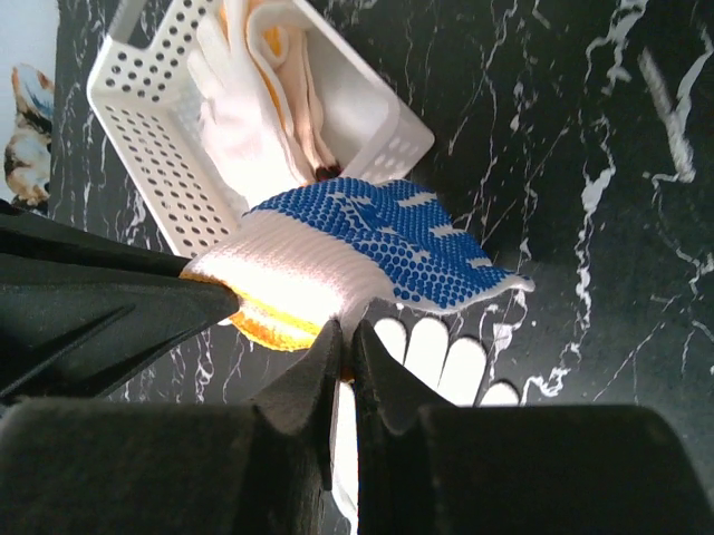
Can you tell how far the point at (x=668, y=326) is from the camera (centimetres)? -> approximately 25.0 cm
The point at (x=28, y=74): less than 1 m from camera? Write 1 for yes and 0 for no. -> 1
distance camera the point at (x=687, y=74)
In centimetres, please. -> approximately 24.1 cm
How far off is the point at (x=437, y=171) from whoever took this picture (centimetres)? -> approximately 32.1 cm
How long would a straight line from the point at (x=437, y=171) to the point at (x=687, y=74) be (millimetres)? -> approximately 153 mm
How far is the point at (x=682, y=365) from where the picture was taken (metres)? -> approximately 0.247 m
